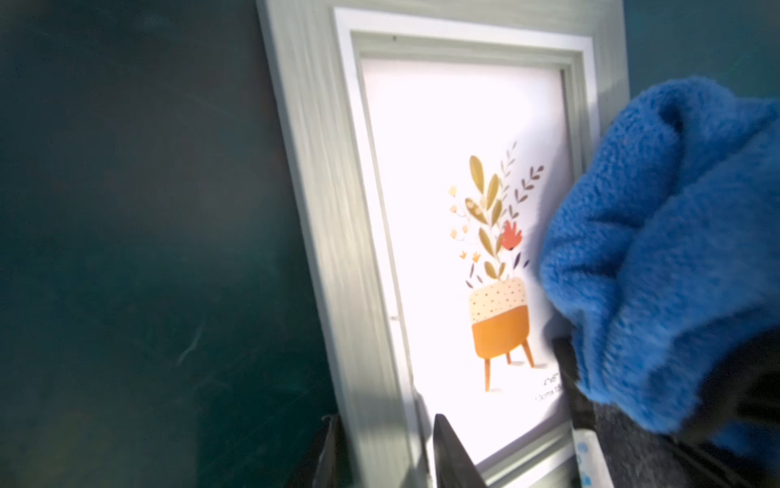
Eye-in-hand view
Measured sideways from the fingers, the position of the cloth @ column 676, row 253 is 0.09 m right.
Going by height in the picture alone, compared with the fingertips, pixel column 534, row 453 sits lower.
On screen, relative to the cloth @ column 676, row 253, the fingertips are lower.
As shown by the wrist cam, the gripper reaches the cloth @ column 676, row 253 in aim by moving up.
